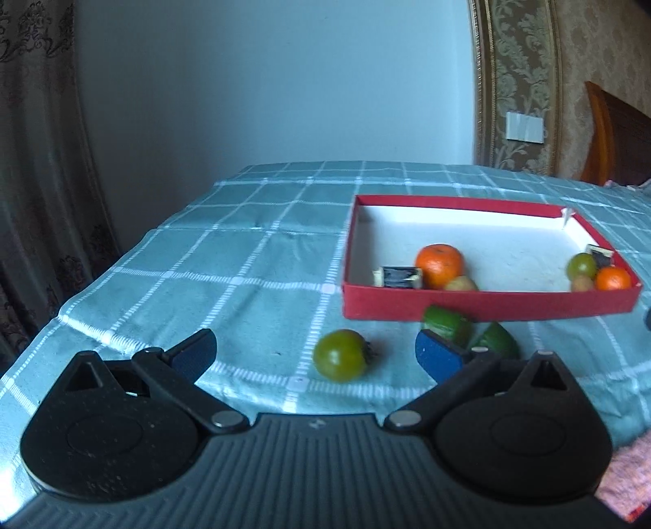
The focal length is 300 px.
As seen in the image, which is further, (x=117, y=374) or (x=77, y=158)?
(x=77, y=158)

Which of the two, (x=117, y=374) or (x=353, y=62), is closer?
(x=117, y=374)

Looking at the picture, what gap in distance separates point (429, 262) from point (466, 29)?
0.847 metres

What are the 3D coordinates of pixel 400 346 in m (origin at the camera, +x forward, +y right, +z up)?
(0.202, 0.059, -0.063)

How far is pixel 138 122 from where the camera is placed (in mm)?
752

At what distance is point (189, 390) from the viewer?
0.071 metres

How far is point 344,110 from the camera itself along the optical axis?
2.608 feet

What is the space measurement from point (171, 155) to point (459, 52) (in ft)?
3.085

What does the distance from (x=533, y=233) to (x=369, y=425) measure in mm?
383

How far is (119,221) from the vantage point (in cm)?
89.0

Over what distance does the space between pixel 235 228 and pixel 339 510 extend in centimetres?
38.3

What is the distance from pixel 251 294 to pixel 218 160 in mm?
701

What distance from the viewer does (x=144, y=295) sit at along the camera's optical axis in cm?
27.5

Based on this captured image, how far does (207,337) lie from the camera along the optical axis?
0.125 metres

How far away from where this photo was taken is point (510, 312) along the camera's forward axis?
0.651ft

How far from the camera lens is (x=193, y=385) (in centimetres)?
7.4

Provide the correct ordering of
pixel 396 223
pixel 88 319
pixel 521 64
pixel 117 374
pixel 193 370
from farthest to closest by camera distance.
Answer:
pixel 521 64, pixel 396 223, pixel 88 319, pixel 193 370, pixel 117 374

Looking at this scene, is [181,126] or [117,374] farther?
[181,126]

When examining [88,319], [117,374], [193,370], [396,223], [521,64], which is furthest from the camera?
[521,64]

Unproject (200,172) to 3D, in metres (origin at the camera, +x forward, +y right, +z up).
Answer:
(0.856, -0.355, 0.262)

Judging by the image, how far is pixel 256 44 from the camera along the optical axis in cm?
68.5

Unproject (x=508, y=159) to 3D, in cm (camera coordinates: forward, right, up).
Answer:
(80.1, 62.0, 31.9)

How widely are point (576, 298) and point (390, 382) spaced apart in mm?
173
